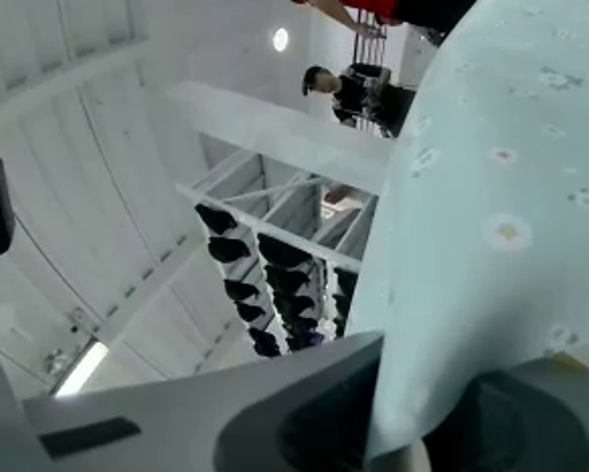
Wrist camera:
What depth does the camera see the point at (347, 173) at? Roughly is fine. Maybe 164 centimeters.
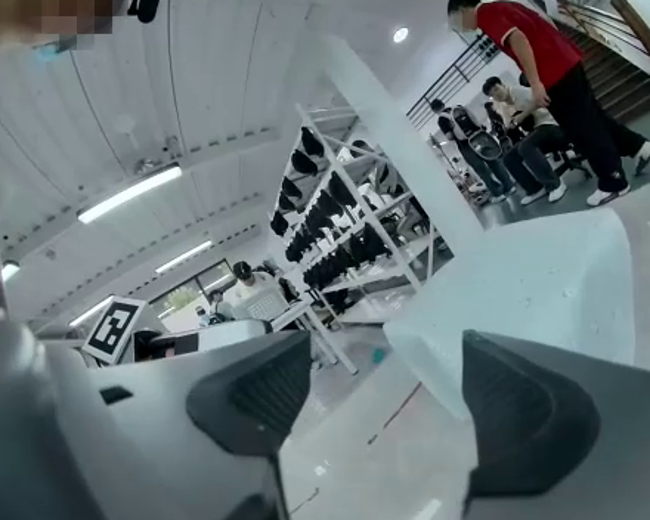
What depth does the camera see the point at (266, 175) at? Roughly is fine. Maybe 426 centimeters.
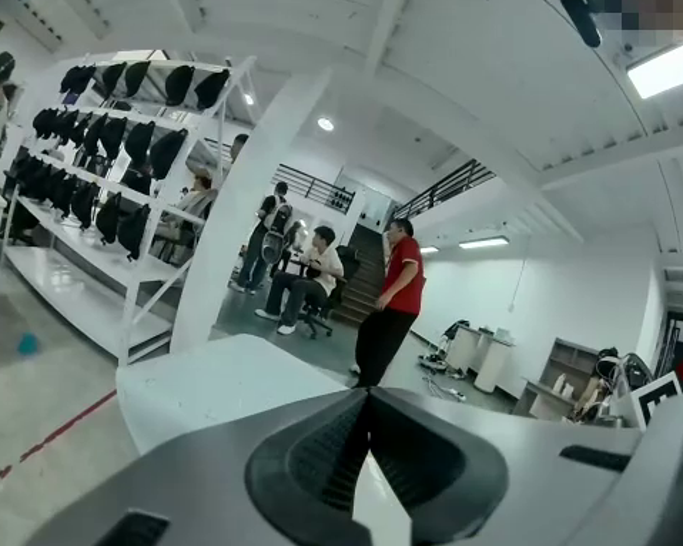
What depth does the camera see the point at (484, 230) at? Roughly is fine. Maybe 357 centimeters.
